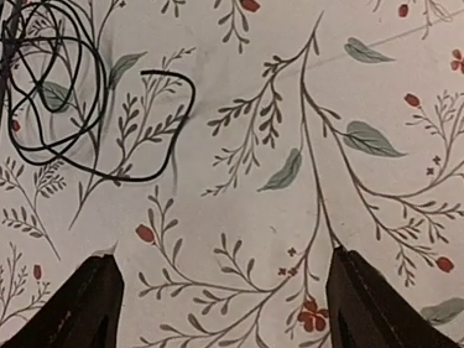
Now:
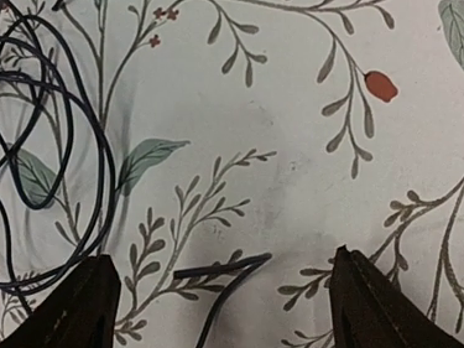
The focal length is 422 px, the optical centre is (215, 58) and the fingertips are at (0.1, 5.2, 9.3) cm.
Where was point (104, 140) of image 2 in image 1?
[99, 58]
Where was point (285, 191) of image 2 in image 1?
[202, 67]
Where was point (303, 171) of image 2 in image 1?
[211, 55]
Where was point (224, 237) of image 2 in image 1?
[172, 99]
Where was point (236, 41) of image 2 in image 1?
out of view
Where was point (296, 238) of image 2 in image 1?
[212, 92]
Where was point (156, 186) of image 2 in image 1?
[130, 80]
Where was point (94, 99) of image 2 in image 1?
[90, 41]
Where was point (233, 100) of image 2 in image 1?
[169, 26]
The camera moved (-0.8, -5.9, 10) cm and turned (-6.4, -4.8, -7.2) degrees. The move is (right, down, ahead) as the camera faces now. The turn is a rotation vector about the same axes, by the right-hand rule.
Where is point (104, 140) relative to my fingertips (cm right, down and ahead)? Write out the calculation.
In image 1: (99, 58)
Lens distortion: small
Corrected for the turn = (99, 58) rotated by (6.4, 4.8, 7.2) degrees = (139, -1)
Disparity in y = -1 - 140 = -141 px
Pixels from centre = -1 - 58 = -59 px
Depth = (focal length * move down - pixels from centre * move ahead) / disparity = (422 * (-5.9) - (-59) * 10) / (-141) = (-2489.8 - (-590)) / (-141) = -1899.8 / (-141) = 13.5 cm
Right of the camera: about -3.7 cm
Down from the camera: about 2.7 cm
Offset = (right, down, depth) - fingertips = (-3.7, 2.7, 13.5) - (0.1, 5.2, 9.3) = (-3.8, -2.5, 4.2) cm
Would closing now pinch that exact spot? no
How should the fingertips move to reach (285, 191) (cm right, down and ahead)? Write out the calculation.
In image 1: (202, 67)
Lens distortion: small
Corrected for the turn = (202, 67) rotated by (6.4, 4.8, 7.2) degrees = (239, 20)
Disparity in y = 20 - 191 = -171 px
Pixels from centre = 20 - 58 = -38 px
Depth = (focal length * move down - pixels from centre * move ahead) / disparity = (422 * (-5.9) - (-38) * 10) / (-171) = (-2489.8 - (-380)) / (-171) = -2109.8 / (-171) = 12.3 cm
Right of the camera = (x - centre x) * depth / focal length = (285 - 215) * 12.3 / 422 = 2.0 cm
Down from the camera = (y - centre y) * depth / focal length = (191 - 58) * 12.3 / 422 = 3.9 cm
Offset = (right, down, depth) - fingertips = (2.0, 3.9, 12.3) - (0.1, 5.2, 9.3) = (1.9, -1.3, 3.0) cm
Would closing now pinch that exact spot? no
